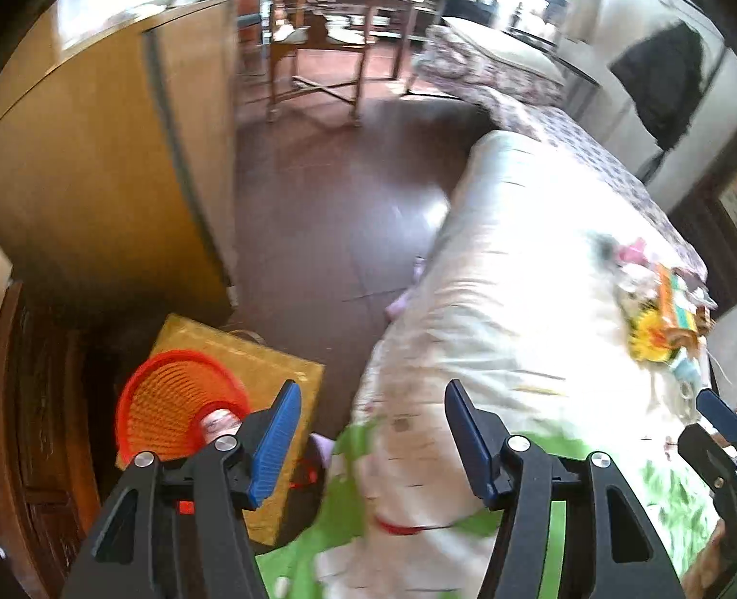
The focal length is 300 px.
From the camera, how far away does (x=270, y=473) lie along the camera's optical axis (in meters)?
0.074

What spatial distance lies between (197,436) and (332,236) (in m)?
0.667

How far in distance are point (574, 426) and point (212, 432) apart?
1.613ft

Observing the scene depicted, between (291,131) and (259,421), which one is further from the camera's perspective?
(291,131)

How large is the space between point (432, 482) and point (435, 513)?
0.020 meters

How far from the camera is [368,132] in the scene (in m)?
1.224

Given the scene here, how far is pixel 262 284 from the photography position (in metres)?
0.781

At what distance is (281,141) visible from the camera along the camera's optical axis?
1119mm

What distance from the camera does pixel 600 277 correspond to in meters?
0.258

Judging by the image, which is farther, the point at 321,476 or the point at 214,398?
the point at 321,476

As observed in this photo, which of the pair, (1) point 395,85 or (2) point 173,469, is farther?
(1) point 395,85

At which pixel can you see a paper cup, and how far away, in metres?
(217, 421), 0.414 metres

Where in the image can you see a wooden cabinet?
[84, 176]

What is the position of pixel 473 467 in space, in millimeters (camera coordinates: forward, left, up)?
(74, -31, -50)

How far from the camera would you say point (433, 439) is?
163mm

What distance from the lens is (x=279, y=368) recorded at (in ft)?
1.687

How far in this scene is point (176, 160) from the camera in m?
0.335

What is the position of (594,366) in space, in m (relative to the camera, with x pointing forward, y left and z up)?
(0.191, -0.190, -0.054)

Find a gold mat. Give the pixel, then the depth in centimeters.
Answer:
[276, 368], 51.4 centimeters

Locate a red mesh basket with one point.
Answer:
(178, 406)

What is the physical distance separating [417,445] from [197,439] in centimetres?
44.0
